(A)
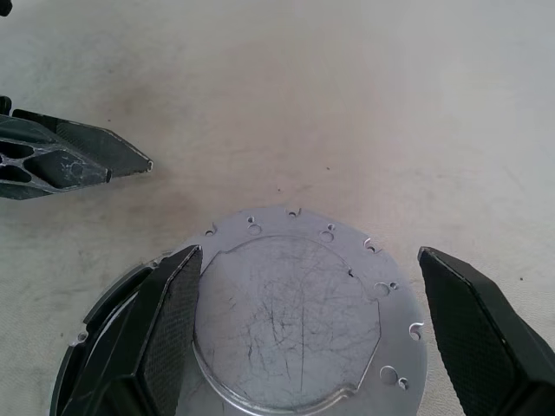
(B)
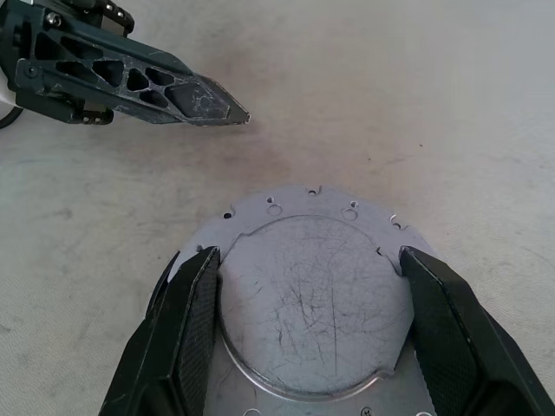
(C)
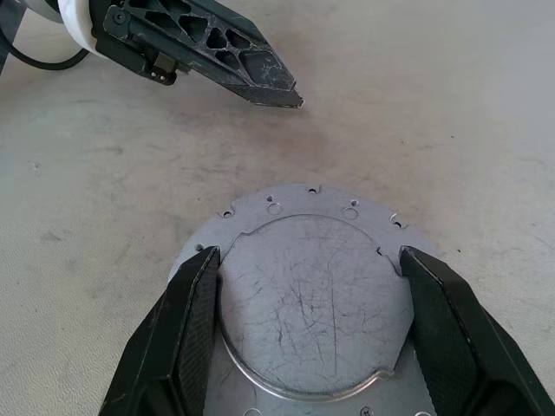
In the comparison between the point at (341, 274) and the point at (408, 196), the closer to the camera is the point at (341, 274).
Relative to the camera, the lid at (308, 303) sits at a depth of 4 inches.
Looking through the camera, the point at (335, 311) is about 4 inches away.
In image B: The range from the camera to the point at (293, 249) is 4 inches.
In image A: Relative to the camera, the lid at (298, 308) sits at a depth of 4 inches.
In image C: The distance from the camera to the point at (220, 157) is 6 inches.
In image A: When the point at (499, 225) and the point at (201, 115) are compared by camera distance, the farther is the point at (201, 115).
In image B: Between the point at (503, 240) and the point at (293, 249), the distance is 3 inches.
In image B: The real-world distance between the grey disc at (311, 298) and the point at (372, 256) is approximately 1 inch.
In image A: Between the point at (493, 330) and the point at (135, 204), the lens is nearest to the point at (493, 330).
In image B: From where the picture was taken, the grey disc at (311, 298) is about 4 inches away.
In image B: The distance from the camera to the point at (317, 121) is 7 inches.
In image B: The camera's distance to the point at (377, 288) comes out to 4 inches.
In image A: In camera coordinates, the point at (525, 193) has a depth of 7 inches.
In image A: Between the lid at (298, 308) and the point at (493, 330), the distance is 2 inches.
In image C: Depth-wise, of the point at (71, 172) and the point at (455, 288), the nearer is the point at (455, 288).
